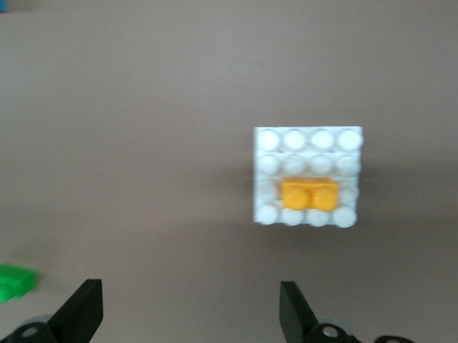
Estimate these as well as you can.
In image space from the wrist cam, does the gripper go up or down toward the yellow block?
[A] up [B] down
A
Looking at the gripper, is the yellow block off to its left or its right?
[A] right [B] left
A
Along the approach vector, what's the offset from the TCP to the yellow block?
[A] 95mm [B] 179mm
B
